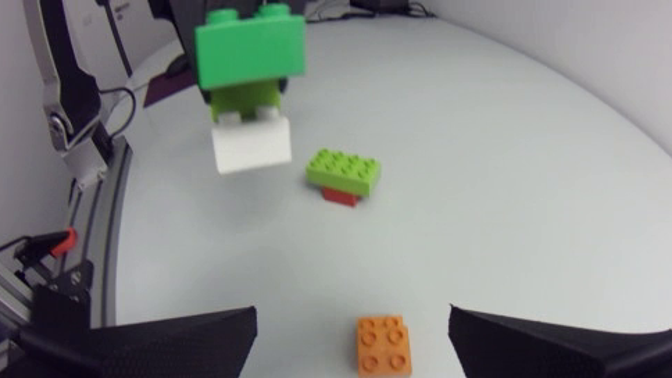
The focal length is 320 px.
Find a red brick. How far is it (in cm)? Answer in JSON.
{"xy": [339, 198], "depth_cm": 30.4}
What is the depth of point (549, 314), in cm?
22.0
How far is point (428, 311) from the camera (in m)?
0.23
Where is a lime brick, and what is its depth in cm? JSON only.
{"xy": [345, 166], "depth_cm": 28.1}
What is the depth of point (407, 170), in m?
0.34
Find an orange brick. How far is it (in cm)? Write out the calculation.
Position in the image: (383, 346)
Edges: (357, 348), (409, 345)
Size in the image = √((409 − 357)² + (348 − 345)²) = 52 px
Real size ≈ 3.1 cm
Distance from the camera = focal length × real size / size in the image = 320 × 3.1 / 52 = 19.1 cm
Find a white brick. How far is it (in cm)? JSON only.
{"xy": [254, 143], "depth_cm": 11.6}
